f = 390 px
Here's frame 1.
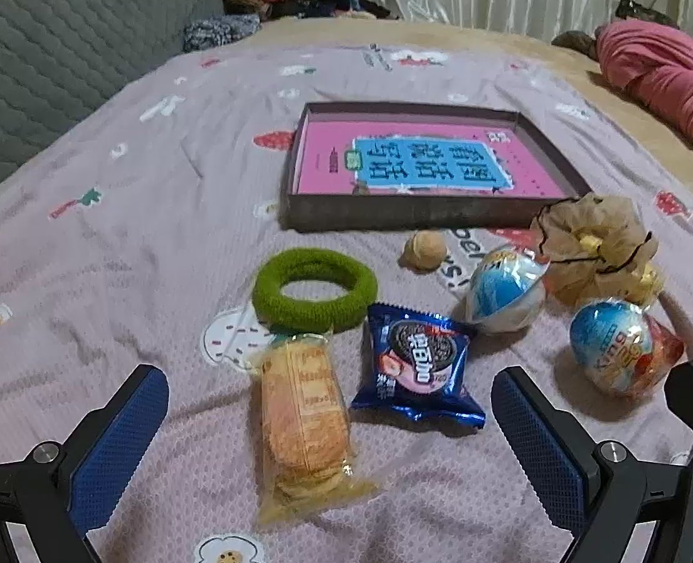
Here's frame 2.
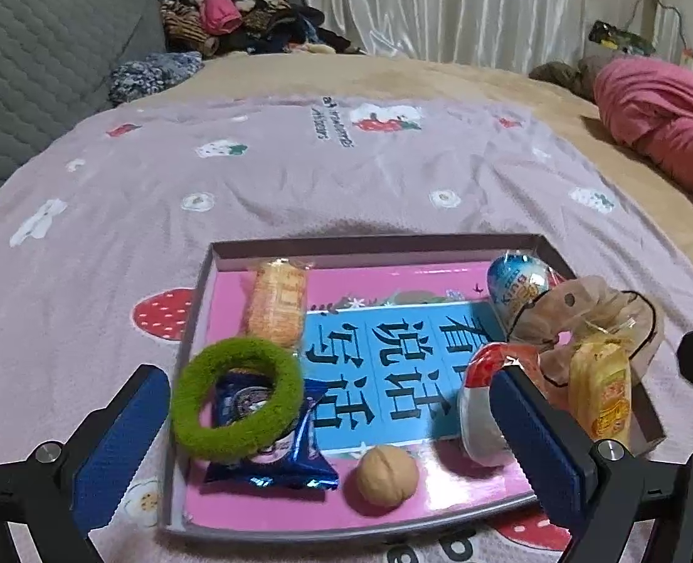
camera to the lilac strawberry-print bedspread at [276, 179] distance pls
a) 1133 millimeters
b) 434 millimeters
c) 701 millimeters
b)
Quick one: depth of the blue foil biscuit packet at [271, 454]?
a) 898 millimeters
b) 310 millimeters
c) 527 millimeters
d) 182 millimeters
d)
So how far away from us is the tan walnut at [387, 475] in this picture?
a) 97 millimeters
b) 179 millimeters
b)
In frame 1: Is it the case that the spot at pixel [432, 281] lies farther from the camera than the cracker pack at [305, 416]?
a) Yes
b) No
a)
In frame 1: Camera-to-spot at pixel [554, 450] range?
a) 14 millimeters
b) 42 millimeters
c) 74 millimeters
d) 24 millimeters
c)
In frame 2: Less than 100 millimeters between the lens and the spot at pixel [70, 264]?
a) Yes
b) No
b)
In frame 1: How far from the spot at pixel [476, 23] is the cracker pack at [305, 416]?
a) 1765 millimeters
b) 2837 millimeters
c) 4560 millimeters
b)
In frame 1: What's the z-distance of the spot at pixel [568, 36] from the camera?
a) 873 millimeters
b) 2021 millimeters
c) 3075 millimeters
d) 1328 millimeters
d)
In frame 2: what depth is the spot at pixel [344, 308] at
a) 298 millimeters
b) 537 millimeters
a)
